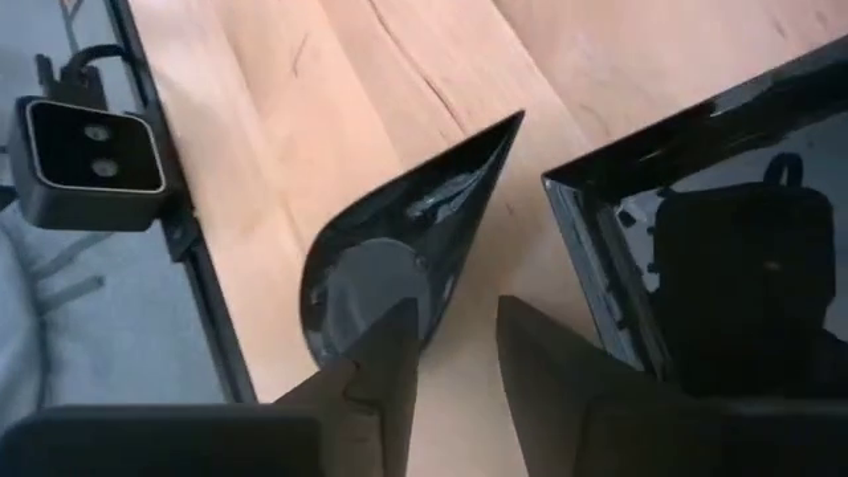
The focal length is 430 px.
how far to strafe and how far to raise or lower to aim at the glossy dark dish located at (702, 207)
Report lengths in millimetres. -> 46 millimeters to the right; 32 millimeters up
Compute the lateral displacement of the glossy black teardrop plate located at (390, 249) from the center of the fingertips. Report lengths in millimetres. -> 19 millimeters to the left
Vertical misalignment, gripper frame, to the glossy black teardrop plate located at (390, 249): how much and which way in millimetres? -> 14 millimeters up
